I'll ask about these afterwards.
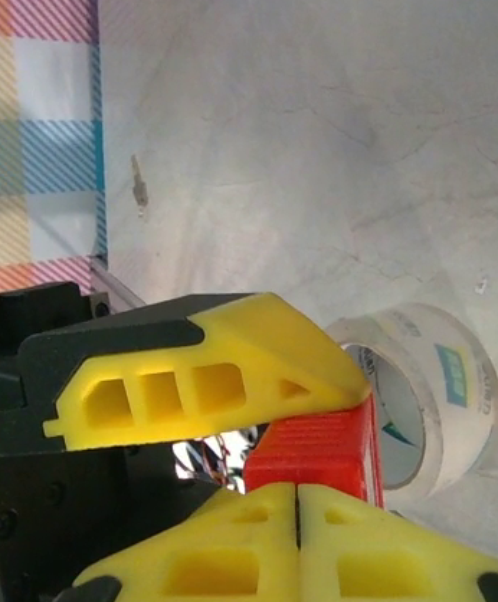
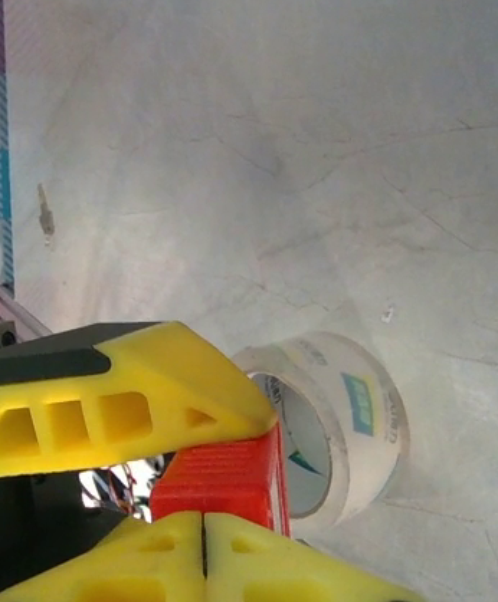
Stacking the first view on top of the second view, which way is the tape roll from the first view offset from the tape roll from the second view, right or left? right
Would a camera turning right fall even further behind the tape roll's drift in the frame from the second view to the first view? no
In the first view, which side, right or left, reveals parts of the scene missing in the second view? left
